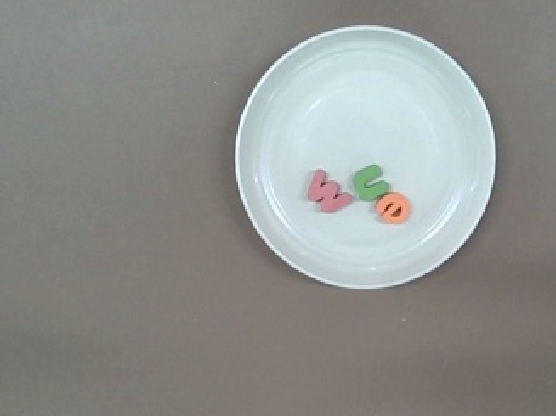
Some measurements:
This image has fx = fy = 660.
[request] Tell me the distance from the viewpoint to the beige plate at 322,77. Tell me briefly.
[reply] Depth: 51.2 centimeters.
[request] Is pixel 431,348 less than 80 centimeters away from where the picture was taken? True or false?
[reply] true
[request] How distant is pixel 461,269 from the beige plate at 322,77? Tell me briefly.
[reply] Just about 19.1 centimeters.
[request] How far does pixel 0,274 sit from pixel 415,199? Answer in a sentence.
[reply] It comes to 34.6 centimeters.
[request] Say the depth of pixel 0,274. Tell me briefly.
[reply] 56.9 centimeters, roughly.
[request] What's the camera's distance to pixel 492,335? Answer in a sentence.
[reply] The camera is 53.7 centimeters from pixel 492,335.
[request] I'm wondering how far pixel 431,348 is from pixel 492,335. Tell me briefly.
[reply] Just about 5.4 centimeters.
